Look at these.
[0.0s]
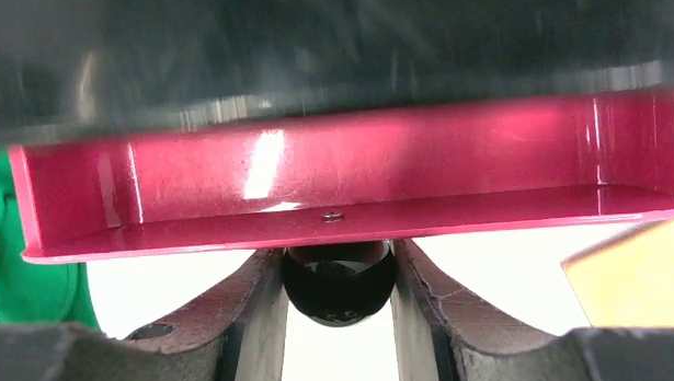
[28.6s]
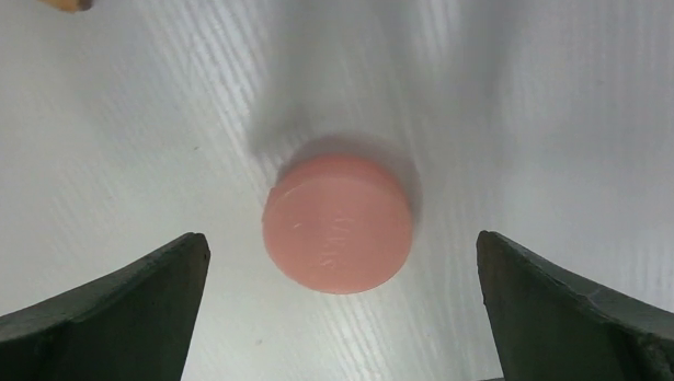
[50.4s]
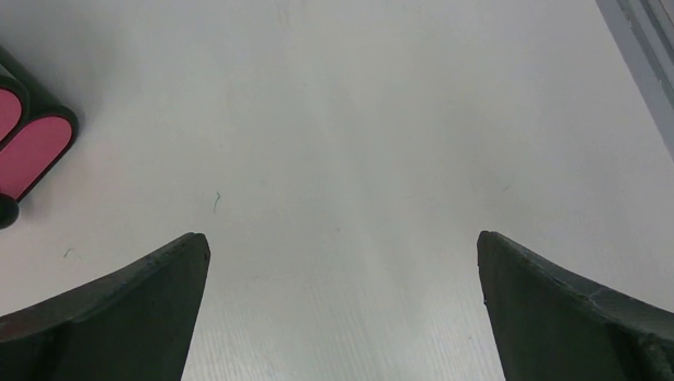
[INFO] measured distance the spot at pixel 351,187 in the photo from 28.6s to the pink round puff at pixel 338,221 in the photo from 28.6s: 1.5 centimetres
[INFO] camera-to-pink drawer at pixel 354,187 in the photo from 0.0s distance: 14.5 centimetres
